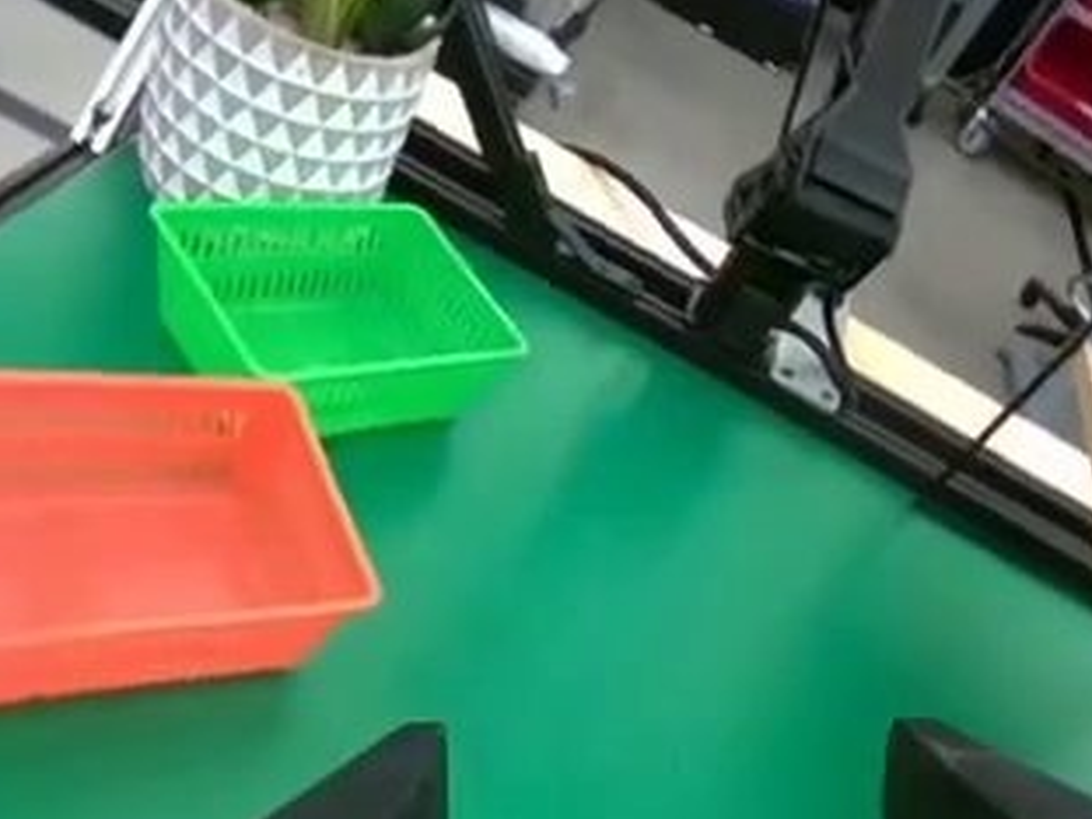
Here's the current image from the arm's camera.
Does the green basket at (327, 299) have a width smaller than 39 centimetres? Yes
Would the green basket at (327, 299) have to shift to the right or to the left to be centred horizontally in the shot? right
